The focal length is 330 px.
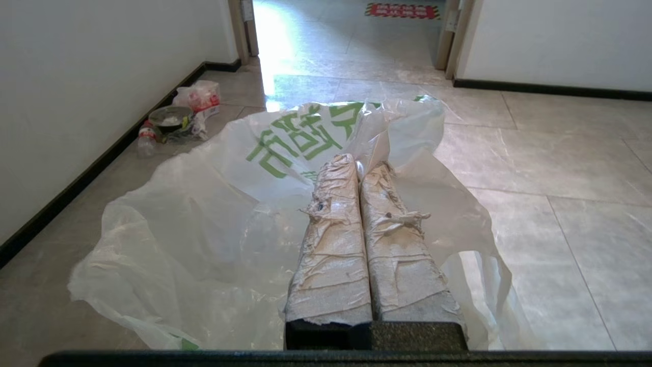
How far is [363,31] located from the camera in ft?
7.791

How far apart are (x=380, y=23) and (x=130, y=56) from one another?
1.853 metres

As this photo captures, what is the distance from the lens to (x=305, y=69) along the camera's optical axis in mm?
1876

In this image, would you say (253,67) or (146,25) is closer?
(146,25)

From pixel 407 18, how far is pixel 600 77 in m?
1.485

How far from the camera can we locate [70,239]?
0.982 metres

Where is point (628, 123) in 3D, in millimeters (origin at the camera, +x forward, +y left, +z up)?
(1449, -1341, 273)

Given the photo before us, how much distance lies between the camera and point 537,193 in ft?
3.663

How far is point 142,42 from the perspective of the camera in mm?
1360

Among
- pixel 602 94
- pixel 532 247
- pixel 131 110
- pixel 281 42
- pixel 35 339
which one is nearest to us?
pixel 35 339

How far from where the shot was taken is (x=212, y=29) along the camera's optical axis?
172.6cm

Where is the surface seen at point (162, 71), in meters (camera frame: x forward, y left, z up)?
(1.505, 0.754, 0.522)

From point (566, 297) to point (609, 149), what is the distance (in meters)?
0.821

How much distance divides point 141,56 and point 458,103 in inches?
55.93

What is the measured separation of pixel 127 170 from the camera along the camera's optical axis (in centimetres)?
122.2

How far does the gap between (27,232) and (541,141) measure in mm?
1834

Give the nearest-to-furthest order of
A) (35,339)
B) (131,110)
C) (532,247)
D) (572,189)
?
1. (35,339)
2. (532,247)
3. (572,189)
4. (131,110)

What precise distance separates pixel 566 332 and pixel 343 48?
1887 mm

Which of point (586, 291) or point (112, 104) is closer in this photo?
point (586, 291)

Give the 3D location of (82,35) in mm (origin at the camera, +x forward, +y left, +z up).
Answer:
(1088, 812, 496)

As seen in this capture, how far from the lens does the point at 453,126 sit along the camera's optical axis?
4.683 feet

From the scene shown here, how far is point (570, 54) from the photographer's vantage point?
151.6 cm

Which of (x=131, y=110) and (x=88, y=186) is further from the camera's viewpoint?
(x=131, y=110)
